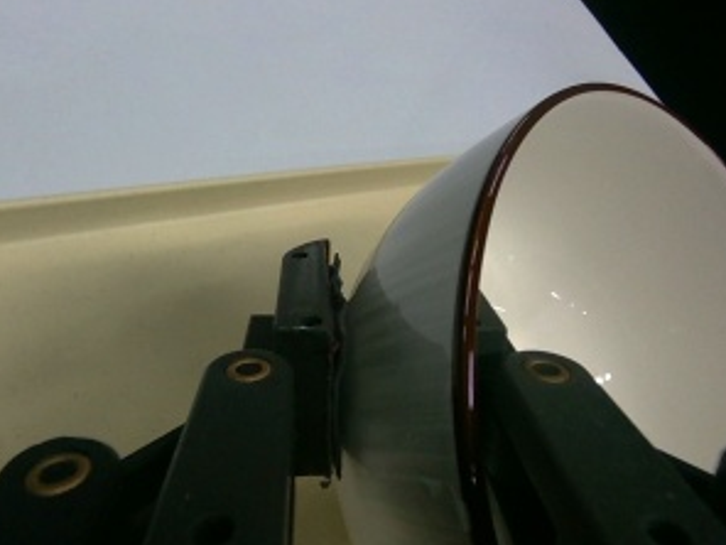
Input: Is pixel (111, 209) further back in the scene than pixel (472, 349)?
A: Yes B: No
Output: A
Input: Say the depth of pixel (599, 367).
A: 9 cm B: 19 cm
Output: B
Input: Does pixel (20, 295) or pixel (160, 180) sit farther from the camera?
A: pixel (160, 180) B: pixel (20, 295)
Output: A
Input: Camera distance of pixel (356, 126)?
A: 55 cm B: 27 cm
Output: B
